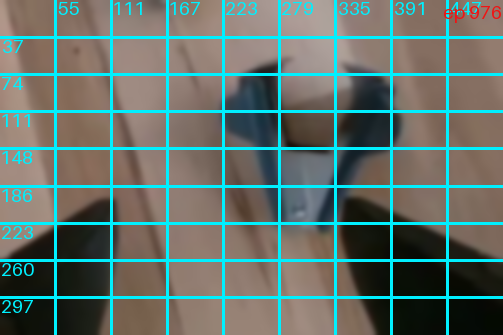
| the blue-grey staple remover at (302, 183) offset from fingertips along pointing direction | 4 centimeters |
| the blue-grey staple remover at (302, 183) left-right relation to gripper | right |
